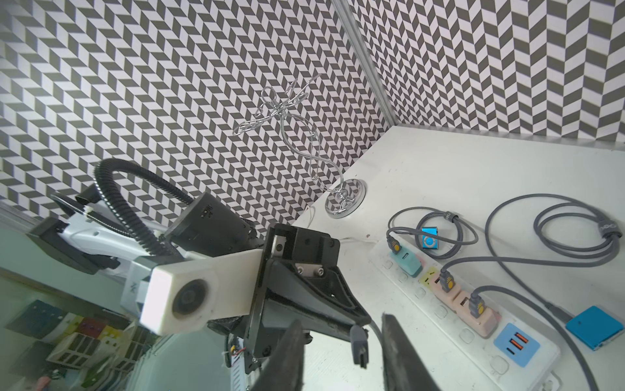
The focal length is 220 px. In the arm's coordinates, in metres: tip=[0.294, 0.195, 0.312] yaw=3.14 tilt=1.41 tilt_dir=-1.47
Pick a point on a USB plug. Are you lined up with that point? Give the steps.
USB plug: pixel (358, 341)
Going straight down, the gripper lands at: (366, 355)
Error right in the picture ≈ -0.002 m
Error up in the picture ≈ 0.006 m
Picture right, in the arm's axes = (cos(yaw), sin(yaw)) = (cos(3.14), sin(3.14)) = (-1.000, 0.002)
Picture up, in the arm's axes = (-sin(yaw), cos(yaw)) = (-0.002, -1.000)
Move = error right × picture right + error up × picture up = -0.002 × (-1.000, 0.002) + 0.006 × (-0.002, -1.000) = (0.002, -0.006) m
Goal = tip + move = (0.294, 0.195) + (0.002, -0.006) = (0.296, 0.189) m
Length of the move = √(0.002² + (-0.006)²) = 0.006 m
Lined up (within 0.02 m)? 0.006 < 0.02, so yes
